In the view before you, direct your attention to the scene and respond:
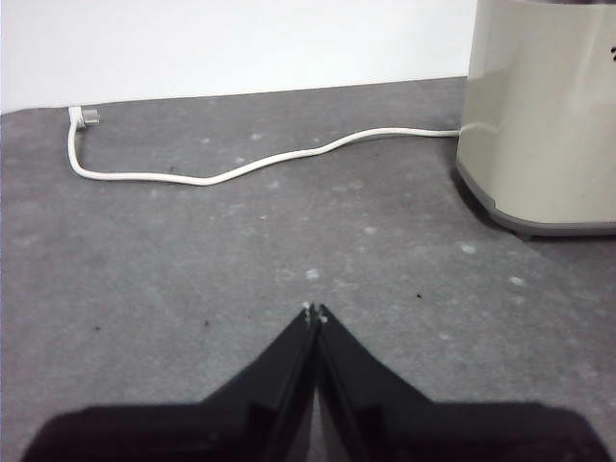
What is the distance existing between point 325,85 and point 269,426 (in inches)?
29.12

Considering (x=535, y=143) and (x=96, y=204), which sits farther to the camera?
(x=96, y=204)

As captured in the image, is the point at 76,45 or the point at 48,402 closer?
the point at 48,402

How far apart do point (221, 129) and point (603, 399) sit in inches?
20.27

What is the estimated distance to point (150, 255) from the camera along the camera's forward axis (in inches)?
14.25

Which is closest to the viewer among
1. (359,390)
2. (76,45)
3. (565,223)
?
(359,390)

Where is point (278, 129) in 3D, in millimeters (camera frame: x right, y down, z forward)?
(-49, -138, 588)

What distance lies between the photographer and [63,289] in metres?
0.332

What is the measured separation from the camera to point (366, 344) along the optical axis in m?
0.273

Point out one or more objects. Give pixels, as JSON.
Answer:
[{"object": "white cord", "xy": [242, 168]}]

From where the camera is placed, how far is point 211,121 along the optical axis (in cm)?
62.3

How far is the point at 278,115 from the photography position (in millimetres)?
636

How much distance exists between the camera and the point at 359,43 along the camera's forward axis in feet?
2.368

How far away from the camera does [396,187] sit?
437 mm

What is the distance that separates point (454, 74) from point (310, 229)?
52.9 cm

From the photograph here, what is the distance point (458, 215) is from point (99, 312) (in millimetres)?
299

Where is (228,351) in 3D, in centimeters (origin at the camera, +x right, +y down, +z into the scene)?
(-5.4, 7.5, 27.4)

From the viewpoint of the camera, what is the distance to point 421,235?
36.6 cm
